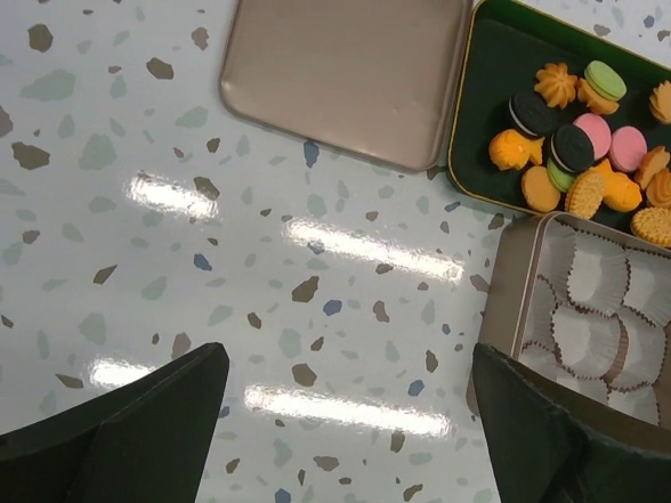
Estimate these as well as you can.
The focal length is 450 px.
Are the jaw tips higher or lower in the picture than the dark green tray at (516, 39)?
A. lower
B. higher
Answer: A.
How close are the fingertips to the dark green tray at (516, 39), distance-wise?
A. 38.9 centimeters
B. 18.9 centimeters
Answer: A.
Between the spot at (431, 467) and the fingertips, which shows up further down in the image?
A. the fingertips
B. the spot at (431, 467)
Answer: B.
